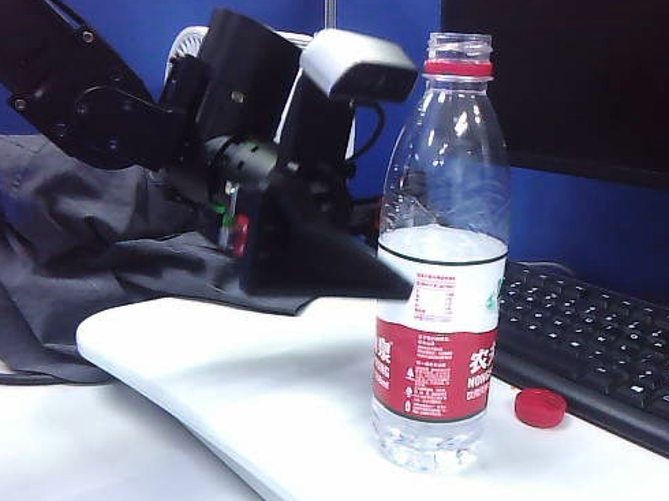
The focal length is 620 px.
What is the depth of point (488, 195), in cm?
29.0
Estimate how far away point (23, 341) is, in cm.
55.1
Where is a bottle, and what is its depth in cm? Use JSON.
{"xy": [445, 210], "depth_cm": 29.0}
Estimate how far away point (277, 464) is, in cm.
35.4
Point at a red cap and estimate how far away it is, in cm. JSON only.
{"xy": [539, 408], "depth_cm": 40.2}
